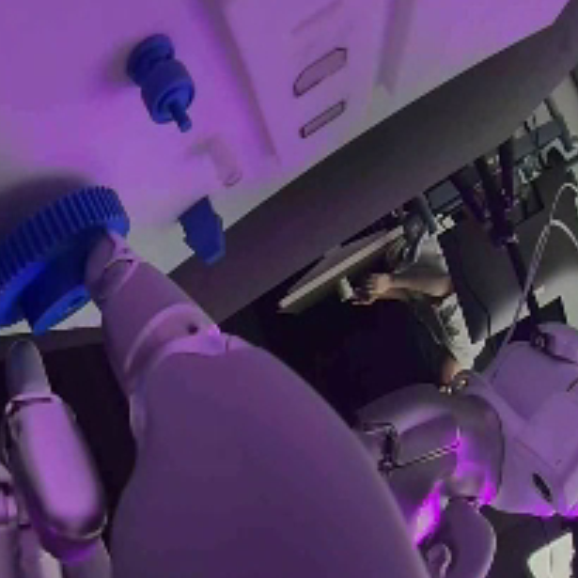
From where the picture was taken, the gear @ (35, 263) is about 0.101 meters away.
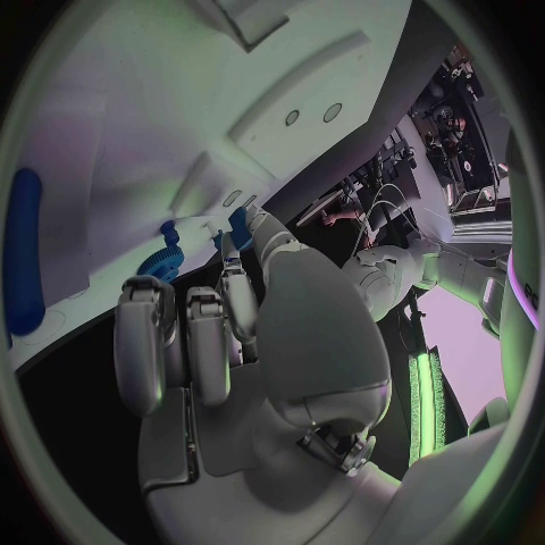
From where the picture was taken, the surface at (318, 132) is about 0.127 meters away.
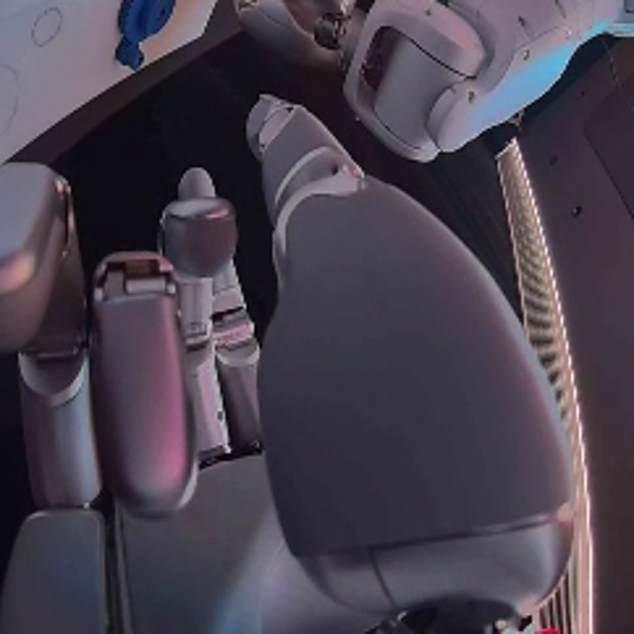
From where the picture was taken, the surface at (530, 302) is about 1.821 meters away.
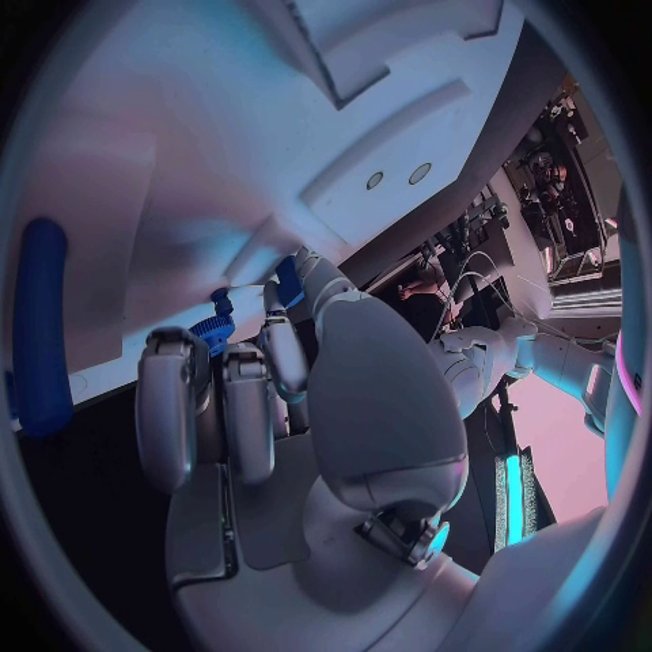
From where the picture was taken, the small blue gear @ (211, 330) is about 0.152 meters away.
